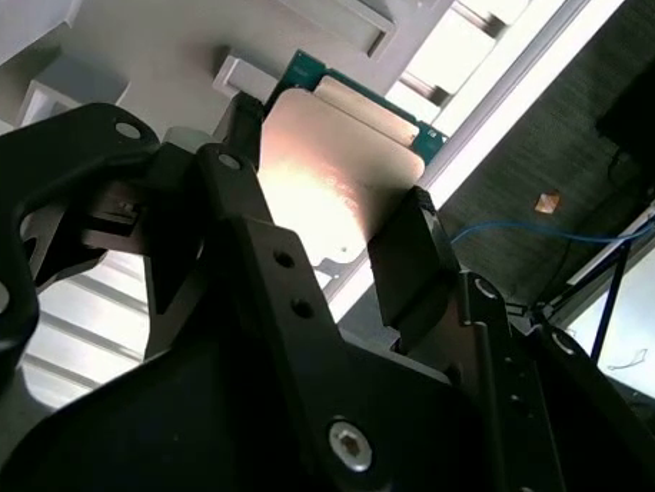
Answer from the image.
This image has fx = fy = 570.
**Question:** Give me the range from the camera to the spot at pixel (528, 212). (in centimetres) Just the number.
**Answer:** 132.8

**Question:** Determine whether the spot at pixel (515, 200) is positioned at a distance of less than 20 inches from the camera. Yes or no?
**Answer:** no

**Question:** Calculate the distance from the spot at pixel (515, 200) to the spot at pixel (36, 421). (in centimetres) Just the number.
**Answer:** 133.0

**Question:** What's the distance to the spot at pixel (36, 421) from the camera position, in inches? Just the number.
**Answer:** 2.5

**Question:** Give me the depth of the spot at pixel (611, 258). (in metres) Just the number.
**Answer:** 1.152

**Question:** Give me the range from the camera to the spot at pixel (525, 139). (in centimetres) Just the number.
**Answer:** 121.8

